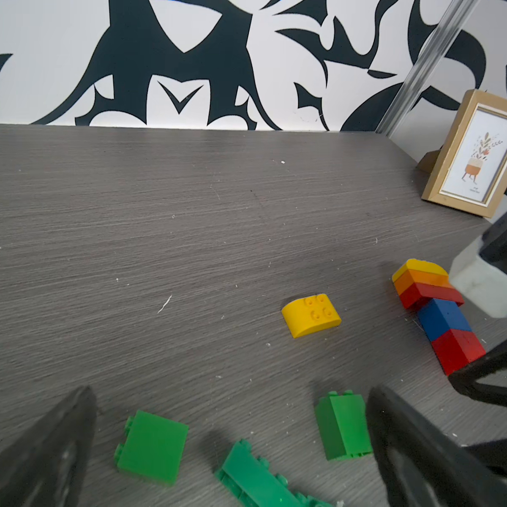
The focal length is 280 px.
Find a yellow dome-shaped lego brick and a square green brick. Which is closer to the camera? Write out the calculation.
Yellow dome-shaped lego brick: pixel (310, 314), depth ≈ 30.6 cm
Square green brick: pixel (149, 455), depth ≈ 18.5 cm
Depths: 18.5 < 30.6
Answer: square green brick
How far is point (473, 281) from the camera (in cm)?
14.2
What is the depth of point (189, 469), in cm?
21.2
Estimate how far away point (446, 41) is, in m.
0.699
